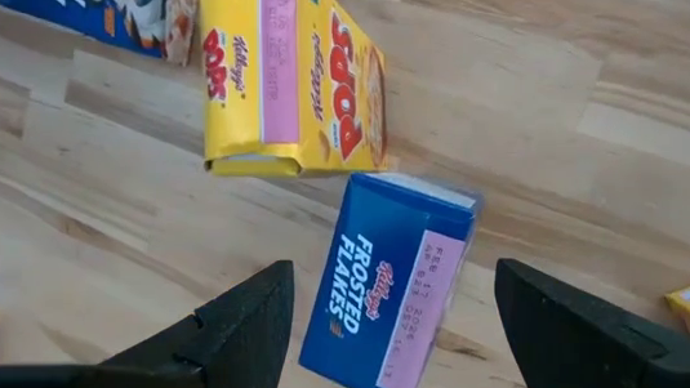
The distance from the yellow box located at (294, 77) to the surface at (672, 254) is 21.0 centimetres.
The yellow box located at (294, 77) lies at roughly 14.3 centimetres from the camera.
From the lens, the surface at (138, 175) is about 32.5 centimetres away.
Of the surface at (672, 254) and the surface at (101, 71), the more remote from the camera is the surface at (101, 71).
